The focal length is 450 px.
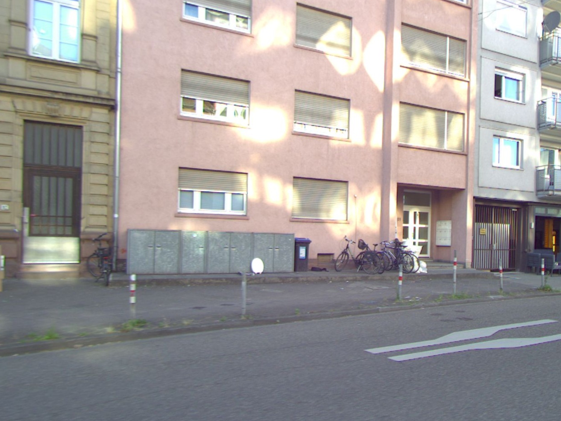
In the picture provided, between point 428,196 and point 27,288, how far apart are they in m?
15.3

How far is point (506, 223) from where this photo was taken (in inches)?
785

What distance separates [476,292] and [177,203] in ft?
30.1

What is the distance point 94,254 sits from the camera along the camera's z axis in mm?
12533

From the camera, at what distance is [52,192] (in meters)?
13.1

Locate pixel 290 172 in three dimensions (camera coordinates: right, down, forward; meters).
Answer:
(0.38, -1.24, 15.48)

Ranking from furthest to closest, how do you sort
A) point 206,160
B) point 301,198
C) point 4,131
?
point 301,198
point 206,160
point 4,131

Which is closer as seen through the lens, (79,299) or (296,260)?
(79,299)

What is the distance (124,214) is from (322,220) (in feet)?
21.0

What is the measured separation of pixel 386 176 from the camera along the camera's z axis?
16257mm

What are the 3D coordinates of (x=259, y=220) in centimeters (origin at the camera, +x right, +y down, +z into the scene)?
(-64, 33, 1497)

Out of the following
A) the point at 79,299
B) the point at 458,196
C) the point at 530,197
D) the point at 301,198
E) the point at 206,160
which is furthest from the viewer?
the point at 530,197

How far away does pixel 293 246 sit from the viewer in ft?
48.3

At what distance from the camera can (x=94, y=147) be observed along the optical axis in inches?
518

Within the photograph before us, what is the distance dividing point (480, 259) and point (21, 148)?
17.3 meters

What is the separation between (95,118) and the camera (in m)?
13.2

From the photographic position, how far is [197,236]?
43.6ft

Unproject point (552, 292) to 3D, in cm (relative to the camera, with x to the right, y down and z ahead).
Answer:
(824, 236, 1258)

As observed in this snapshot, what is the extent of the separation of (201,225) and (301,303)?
232 inches

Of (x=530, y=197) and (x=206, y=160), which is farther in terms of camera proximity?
(x=530, y=197)

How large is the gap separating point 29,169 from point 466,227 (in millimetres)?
15052

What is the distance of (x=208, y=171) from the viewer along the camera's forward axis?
14574 millimetres

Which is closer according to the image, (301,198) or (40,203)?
(40,203)
